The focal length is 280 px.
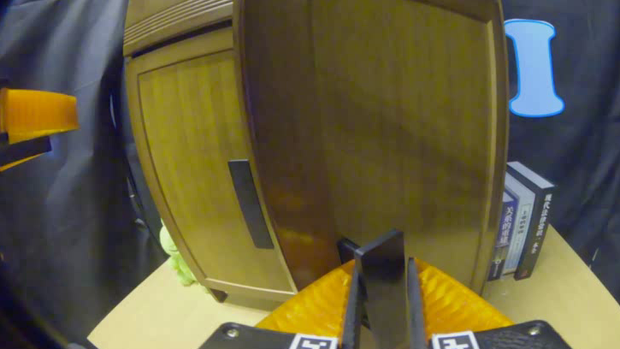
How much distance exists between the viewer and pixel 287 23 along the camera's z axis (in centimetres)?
11.3

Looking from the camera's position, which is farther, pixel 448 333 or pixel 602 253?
pixel 602 253

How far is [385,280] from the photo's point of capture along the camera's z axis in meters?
0.128

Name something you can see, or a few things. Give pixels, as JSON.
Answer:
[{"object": "table", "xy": [579, 313]}]

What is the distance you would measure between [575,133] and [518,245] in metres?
0.566

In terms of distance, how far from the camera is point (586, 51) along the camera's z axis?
1.377ft

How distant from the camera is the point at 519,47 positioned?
20.71 inches

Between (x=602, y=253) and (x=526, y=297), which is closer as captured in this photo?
(x=526, y=297)

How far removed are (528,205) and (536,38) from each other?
628 millimetres

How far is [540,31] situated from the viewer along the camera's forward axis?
474 millimetres

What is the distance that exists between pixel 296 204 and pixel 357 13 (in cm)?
12.0

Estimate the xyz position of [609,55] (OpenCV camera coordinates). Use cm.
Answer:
(88.7, -40.9, 37.3)

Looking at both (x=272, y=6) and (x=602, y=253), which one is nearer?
(x=272, y=6)

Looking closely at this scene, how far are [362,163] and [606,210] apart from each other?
104.7 cm

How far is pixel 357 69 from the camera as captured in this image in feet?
0.437

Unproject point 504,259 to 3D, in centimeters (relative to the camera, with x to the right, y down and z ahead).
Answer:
(29.8, 16.9, 34.3)

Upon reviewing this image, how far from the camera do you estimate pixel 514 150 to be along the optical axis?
630 millimetres

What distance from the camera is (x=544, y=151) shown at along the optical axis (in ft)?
1.926
